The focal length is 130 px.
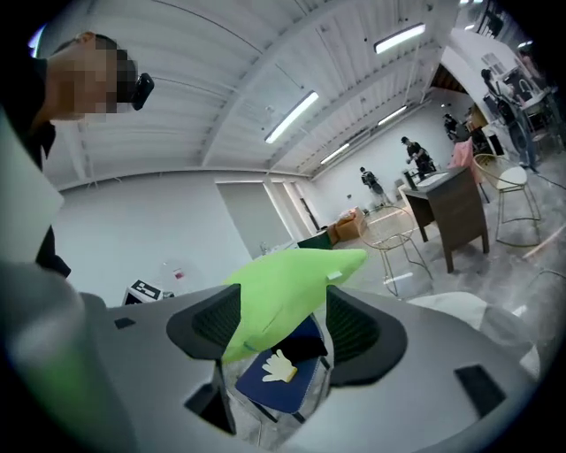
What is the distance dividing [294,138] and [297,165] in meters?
1.68

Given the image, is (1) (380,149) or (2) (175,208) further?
(1) (380,149)

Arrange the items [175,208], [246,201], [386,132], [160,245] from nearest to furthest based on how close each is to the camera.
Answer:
[160,245] → [175,208] → [246,201] → [386,132]

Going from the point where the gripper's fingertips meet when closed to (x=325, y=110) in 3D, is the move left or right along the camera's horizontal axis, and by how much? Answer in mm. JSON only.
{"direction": "right", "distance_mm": 875}

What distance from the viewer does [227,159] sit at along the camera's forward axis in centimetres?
252.7

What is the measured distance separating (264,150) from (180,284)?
117.80 inches

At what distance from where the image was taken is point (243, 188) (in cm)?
296.6

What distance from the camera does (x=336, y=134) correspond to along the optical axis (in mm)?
3559

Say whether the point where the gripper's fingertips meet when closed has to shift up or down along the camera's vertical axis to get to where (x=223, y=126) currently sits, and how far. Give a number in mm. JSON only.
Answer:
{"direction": "up", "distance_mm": 1359}

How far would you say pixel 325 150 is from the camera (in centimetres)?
406.4

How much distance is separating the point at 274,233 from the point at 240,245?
3.336ft

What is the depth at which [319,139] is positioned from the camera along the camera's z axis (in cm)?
346.5

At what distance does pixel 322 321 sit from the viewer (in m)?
1.13

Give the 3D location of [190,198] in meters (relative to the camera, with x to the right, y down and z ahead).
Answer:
(-1.492, -0.360, 1.854)

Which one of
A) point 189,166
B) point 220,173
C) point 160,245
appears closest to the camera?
point 160,245

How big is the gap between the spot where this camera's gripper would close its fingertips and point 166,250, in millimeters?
1951

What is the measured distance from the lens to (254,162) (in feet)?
10.33

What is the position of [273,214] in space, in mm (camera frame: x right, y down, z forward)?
(-278, -171, 3335)

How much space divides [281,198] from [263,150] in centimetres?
141.4

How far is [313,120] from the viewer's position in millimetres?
2497

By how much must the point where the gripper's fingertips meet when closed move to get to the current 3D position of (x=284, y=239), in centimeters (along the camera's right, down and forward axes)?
(-0.4, 38.0, 309.8)

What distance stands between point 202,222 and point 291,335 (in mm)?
1913

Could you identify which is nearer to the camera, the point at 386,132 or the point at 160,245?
the point at 160,245

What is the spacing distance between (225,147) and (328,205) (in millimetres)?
3997

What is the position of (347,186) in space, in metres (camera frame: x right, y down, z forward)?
(2.228, -1.257, 4.460)

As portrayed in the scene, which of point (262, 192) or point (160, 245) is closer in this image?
point (160, 245)

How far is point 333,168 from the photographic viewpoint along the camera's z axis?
452.7cm
